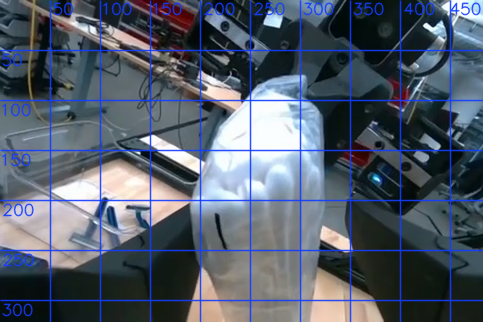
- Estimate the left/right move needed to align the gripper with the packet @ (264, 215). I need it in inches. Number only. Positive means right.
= -0.3
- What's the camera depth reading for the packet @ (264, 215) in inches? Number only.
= 2.8
